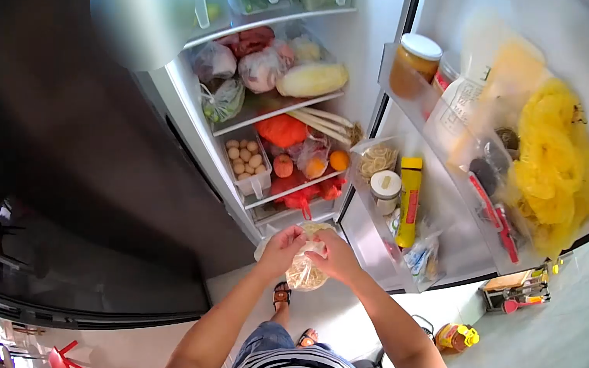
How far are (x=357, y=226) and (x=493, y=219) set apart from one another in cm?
104.9

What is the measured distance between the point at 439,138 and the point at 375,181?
0.296 meters

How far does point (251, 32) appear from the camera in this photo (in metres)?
0.581

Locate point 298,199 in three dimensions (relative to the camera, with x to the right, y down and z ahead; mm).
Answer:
(18, 67, 1028)

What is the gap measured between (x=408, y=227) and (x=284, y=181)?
58.9 cm

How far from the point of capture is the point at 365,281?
1.380 ft

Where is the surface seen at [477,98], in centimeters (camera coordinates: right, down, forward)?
(23.0, -10.6, 21.9)

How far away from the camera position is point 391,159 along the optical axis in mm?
609

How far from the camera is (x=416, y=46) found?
293 millimetres

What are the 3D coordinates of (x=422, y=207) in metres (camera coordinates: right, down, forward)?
(0.343, 0.065, 0.572)

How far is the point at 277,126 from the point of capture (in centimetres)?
83.0

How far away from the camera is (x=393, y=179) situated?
0.593 metres

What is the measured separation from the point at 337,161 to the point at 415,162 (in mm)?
411

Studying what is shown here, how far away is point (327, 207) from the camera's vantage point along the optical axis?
1.384m

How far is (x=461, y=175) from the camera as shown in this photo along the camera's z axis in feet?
0.940

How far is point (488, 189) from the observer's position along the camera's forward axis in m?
0.236

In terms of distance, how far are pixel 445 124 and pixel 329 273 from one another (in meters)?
0.356

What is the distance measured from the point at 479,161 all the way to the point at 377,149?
0.392 m

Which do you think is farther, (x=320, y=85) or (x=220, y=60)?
(x=320, y=85)
